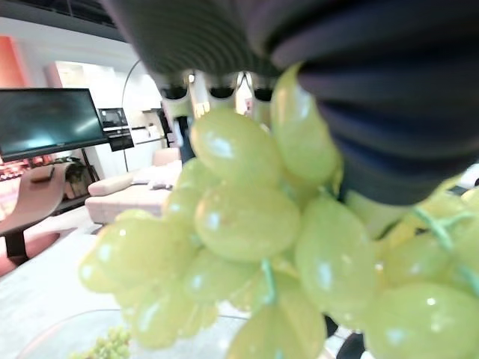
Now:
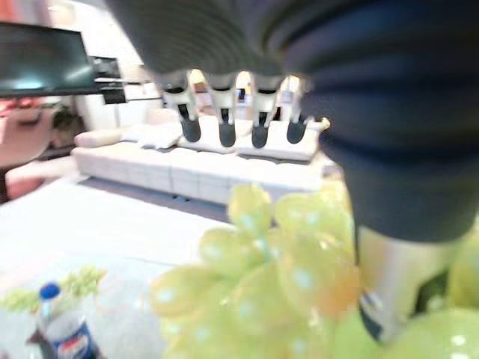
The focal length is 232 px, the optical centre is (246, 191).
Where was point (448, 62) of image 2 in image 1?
on the gripper
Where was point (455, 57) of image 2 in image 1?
on the gripper
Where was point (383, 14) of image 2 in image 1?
on the gripper
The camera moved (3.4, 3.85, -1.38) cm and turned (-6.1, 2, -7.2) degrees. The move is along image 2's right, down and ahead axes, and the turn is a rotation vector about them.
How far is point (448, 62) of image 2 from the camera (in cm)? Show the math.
Match in image 1: it moves with the camera, so can't triangulate
Estimated depth: about 3.4 cm
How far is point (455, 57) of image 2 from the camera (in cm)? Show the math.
Match in image 1: it moves with the camera, so can't triangulate
Estimated depth: about 3.3 cm
